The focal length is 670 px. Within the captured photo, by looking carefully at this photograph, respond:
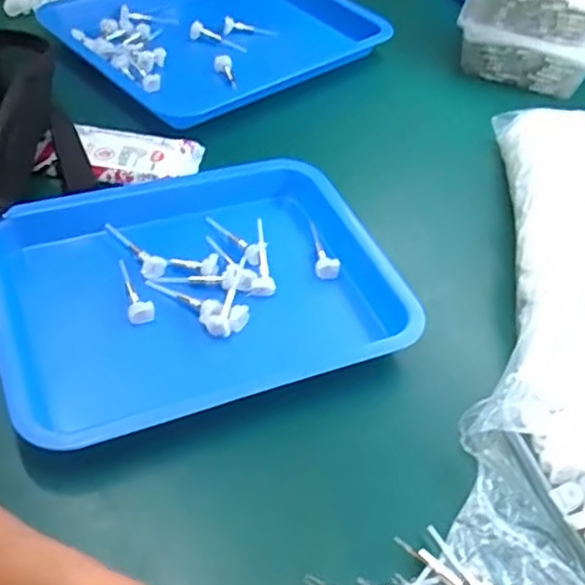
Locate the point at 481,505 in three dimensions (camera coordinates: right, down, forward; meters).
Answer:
(0.117, 0.131, 0.405)

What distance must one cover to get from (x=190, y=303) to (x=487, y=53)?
500 millimetres

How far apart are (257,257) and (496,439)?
0.225 metres

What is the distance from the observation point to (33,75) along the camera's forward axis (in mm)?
570

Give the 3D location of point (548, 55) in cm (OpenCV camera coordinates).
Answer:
(28.5, -26.3, 75.5)

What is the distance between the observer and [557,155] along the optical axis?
59.4cm

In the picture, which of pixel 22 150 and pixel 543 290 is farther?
pixel 22 150

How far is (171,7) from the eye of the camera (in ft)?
2.676

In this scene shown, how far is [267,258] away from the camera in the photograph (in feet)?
1.743

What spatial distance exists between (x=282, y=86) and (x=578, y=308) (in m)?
0.390

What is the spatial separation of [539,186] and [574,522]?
28.8 centimetres

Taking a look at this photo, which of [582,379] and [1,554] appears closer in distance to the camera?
[1,554]

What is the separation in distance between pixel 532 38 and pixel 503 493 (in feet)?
1.783

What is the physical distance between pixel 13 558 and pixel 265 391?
19.8 centimetres

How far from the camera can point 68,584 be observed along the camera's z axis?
248 mm

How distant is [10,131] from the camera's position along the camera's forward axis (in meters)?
0.547

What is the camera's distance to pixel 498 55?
2.540 ft

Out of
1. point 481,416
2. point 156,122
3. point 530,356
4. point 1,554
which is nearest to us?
point 1,554

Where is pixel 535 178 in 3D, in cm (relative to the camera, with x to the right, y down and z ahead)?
(20.9, -9.7, 57.8)

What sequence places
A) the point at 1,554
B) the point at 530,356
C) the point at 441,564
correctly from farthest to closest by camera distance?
the point at 530,356 > the point at 441,564 > the point at 1,554

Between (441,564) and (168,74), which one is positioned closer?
(441,564)

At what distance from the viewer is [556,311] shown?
0.502 meters

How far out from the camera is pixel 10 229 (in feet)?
1.652
